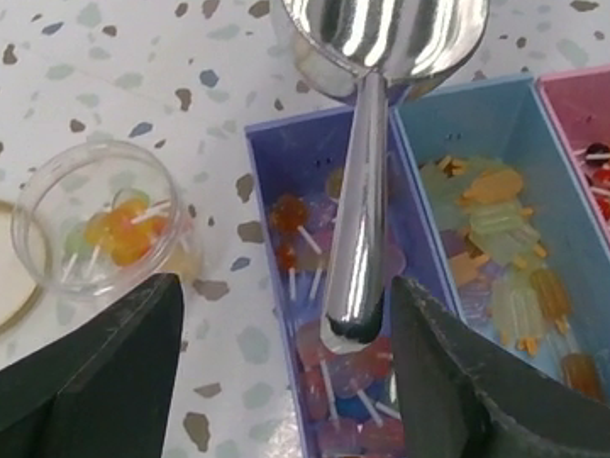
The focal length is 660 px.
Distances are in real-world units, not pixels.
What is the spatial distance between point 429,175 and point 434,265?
96 millimetres

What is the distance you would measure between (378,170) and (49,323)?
28.2 centimetres

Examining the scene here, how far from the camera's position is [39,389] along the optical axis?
85 mm

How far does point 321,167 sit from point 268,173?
29 mm

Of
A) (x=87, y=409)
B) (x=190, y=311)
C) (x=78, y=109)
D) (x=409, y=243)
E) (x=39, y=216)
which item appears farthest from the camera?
(x=78, y=109)

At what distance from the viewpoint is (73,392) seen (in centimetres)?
8.5

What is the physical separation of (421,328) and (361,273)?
20 millimetres

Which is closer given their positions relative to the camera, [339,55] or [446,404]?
[446,404]

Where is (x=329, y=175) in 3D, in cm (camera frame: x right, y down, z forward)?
(1.4, -3.0, 37.2)

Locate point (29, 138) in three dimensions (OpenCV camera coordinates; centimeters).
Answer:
(-17.6, -5.8, 42.3)

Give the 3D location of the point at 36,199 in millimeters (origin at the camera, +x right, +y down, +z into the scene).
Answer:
(-159, -18, 395)

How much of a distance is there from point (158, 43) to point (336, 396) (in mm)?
272

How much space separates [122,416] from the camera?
10.3 centimetres

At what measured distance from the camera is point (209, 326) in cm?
35.9

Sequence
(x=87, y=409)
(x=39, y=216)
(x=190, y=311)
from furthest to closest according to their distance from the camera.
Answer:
(x=39, y=216)
(x=190, y=311)
(x=87, y=409)

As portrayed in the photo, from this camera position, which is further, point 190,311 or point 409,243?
point 190,311

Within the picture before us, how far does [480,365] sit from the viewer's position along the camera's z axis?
94 millimetres

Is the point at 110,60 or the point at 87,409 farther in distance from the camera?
the point at 110,60

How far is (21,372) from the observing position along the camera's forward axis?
9.3cm

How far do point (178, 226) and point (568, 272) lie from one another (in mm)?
201

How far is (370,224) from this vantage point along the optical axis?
0.13 meters

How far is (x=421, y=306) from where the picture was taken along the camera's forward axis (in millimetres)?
121

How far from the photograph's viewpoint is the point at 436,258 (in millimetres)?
292
